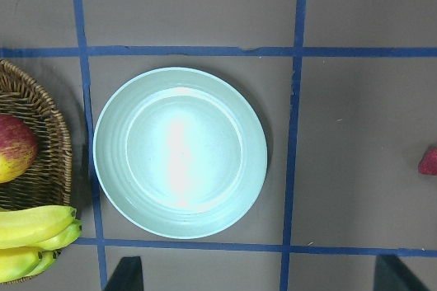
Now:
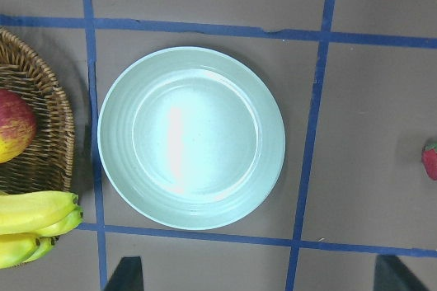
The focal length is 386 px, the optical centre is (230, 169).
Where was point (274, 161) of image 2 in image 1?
[259, 169]
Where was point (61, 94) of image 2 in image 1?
[58, 116]
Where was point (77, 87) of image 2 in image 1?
[73, 110]
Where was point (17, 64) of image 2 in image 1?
[19, 91]
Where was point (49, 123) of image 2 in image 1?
[49, 144]
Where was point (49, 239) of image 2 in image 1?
[51, 253]
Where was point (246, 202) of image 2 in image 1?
[234, 210]
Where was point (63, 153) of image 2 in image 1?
[63, 171]
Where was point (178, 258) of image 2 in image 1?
[175, 268]
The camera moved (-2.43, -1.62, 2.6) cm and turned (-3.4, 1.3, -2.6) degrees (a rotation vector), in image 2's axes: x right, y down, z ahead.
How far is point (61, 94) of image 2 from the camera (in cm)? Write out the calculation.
Same point in image 1: (58, 116)
Lens distortion: small
Without the rotation = (58, 116) rotated by (3.4, -1.3, 2.6) degrees = (49, 84)
Disparity in x = 49 - 61 = -12 px
Pixels from centre = 49 - 230 = -181 px
Depth = (focal length * move right - pixels from centre * move ahead) / disparity = (386 * (-2.43) - (-181) * 2.6) / (-12) = (-937.98 - (-470.6)) / (-12) = -467.38 / (-12) = 38.9 cm
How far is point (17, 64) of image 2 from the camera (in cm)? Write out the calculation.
Same point in image 1: (19, 91)
Lens distortion: small
Without the rotation = (19, 91) rotated by (3.4, -1.3, 2.6) degrees = (9, 56)
Disparity in x = 9 - 17 = -8 px, too small to triangulate
Estimated depth ≈ 40.0 cm
